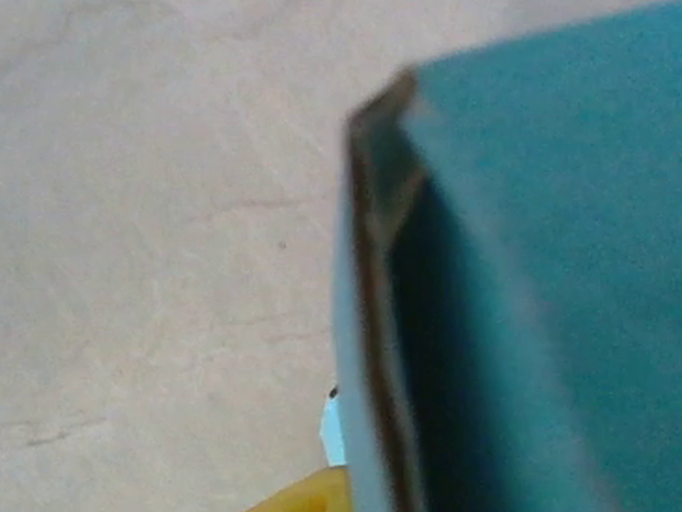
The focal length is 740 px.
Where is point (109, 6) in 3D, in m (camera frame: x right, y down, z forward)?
(-0.056, -0.061, 0.180)

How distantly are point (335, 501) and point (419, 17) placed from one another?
0.140 metres

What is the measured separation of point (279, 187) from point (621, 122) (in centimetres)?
8.9

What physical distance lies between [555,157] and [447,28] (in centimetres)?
4.4

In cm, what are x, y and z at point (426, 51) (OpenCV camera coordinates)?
(2.2, -5.2, 18.6)

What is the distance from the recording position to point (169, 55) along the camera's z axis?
17.9cm

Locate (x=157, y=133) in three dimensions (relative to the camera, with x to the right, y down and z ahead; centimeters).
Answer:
(-4.3, -2.9, 17.4)

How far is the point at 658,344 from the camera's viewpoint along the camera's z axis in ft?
0.534

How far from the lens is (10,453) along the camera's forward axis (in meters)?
0.153

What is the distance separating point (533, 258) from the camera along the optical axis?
0.170 m

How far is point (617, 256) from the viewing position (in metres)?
0.171

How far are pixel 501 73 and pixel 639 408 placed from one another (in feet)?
0.293

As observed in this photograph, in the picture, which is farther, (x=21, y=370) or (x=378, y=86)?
(x=378, y=86)

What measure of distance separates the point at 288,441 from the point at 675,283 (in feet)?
0.316

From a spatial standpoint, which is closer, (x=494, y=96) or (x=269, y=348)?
(x=269, y=348)

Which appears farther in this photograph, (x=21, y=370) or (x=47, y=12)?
(x=47, y=12)

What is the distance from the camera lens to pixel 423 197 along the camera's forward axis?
0.175 metres

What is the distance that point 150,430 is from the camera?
157mm

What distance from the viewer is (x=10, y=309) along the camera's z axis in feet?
0.526

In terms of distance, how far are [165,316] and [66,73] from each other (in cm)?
6.3

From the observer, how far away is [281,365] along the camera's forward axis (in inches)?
6.42
